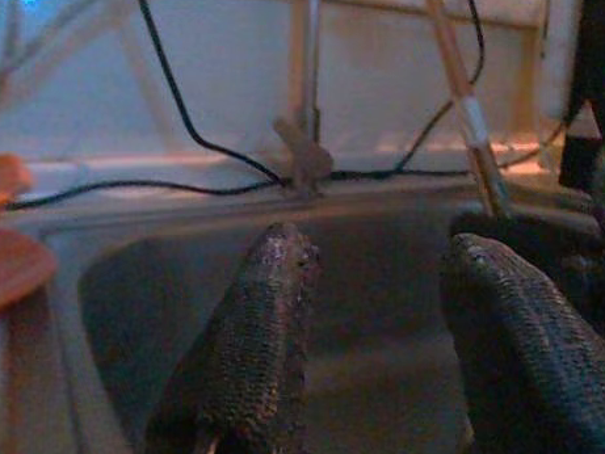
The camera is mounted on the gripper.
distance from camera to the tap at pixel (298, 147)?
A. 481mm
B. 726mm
A
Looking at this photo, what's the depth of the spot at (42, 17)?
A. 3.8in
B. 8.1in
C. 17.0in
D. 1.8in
C
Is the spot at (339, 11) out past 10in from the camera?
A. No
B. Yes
B
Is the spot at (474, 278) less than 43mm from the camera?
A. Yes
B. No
B
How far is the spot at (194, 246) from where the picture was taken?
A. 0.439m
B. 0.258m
A
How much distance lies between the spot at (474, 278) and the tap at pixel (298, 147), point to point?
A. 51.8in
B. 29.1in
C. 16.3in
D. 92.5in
C
